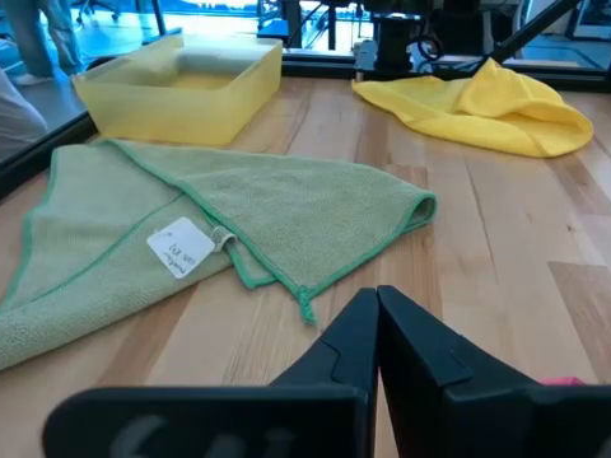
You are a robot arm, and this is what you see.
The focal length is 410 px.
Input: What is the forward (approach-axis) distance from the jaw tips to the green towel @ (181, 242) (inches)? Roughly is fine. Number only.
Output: 7
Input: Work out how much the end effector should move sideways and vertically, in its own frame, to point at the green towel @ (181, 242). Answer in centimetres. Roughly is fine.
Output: left 13, down 6
